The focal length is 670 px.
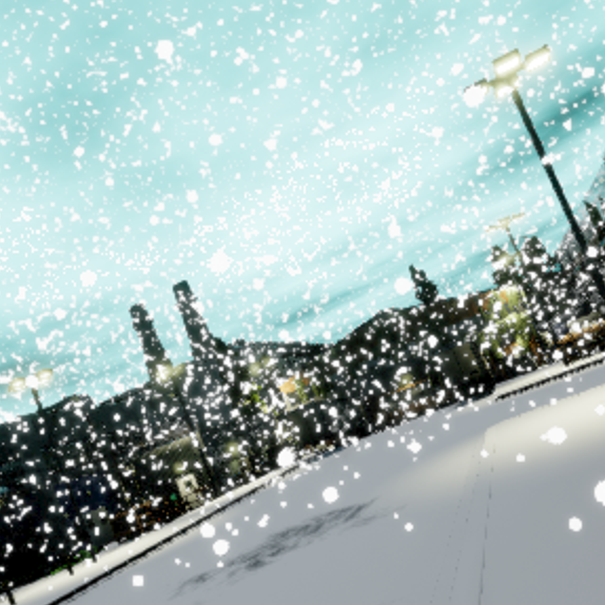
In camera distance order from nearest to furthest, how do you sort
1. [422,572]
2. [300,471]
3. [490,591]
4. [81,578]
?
[490,591] → [422,572] → [81,578] → [300,471]

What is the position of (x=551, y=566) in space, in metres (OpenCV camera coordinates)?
(2.72, 2.94, 7.36)

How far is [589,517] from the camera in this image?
869 cm

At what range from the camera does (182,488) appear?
47881 mm

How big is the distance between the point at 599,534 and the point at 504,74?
1601 cm

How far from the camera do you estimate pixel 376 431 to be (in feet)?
193

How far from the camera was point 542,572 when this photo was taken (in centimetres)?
725

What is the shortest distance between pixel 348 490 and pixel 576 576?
58.0ft

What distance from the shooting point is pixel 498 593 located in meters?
7.10

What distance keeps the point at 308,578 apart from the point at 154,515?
3290 cm

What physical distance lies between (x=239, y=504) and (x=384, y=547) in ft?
83.8

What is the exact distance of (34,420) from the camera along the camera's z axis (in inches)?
1738

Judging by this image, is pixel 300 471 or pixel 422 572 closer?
pixel 422 572

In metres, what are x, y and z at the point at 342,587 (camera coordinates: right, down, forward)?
(0.64, 4.75, 10.76)

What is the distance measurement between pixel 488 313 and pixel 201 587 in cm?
5138

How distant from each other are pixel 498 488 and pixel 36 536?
3721 cm

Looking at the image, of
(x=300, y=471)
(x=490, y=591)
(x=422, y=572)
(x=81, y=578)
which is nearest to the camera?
(x=490, y=591)

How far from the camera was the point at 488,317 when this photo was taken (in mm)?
63063

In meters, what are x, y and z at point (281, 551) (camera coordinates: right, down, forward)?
(-0.57, 6.35, 16.41)

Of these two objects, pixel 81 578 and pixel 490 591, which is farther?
pixel 81 578

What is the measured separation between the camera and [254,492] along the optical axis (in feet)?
135

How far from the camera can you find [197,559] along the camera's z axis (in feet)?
68.0
